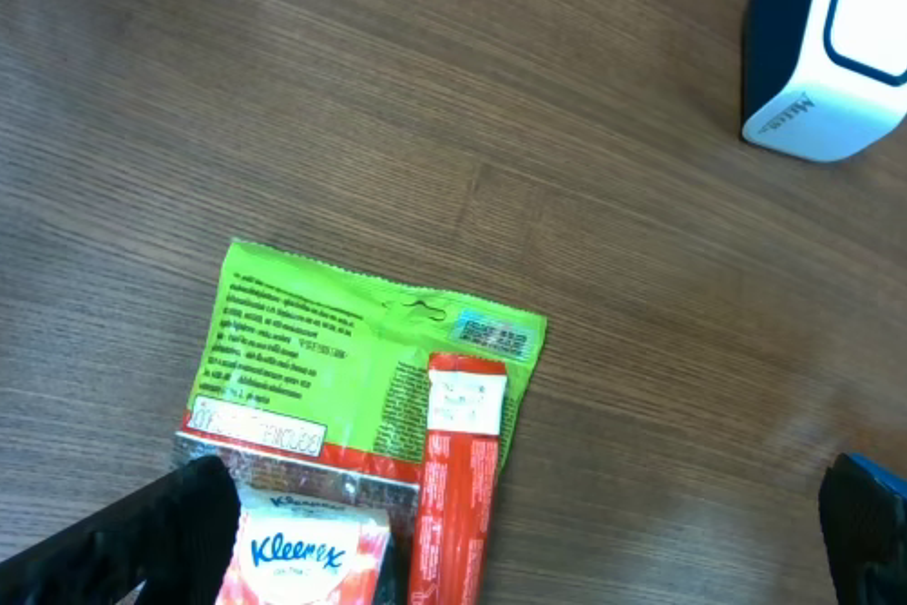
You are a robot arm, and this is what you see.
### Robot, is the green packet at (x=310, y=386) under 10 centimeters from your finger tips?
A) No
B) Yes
A

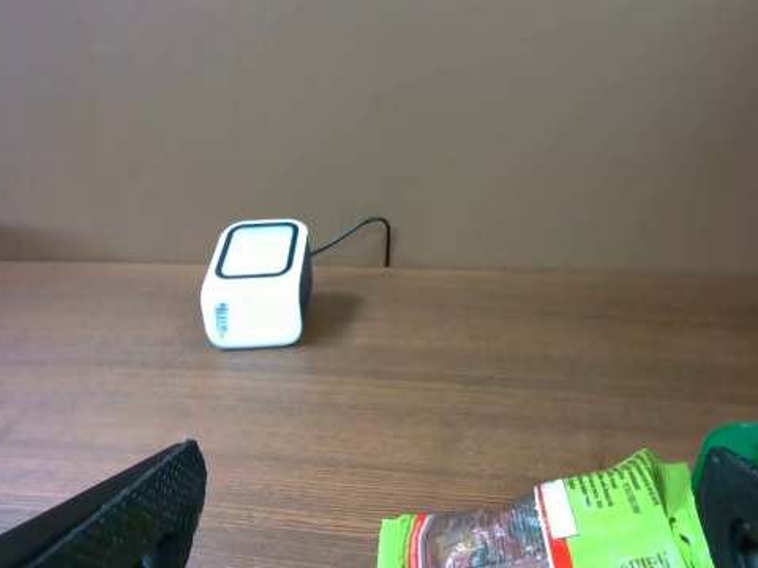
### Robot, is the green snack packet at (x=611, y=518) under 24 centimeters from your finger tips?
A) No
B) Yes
B

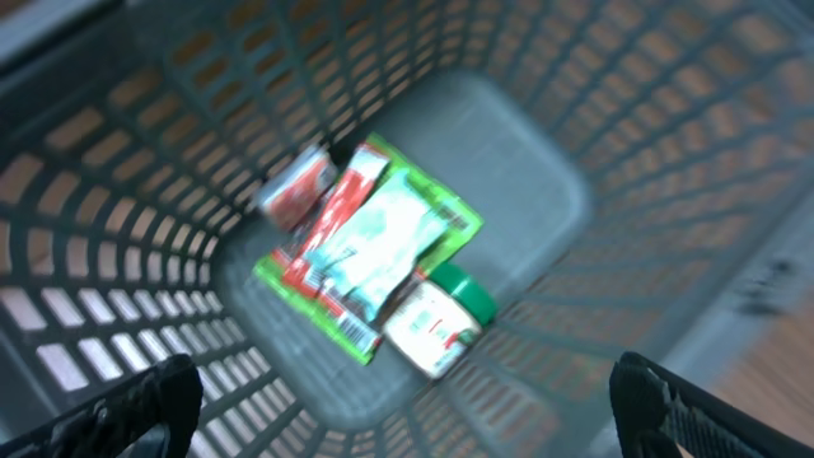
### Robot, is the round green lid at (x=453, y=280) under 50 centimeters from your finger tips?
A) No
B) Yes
B

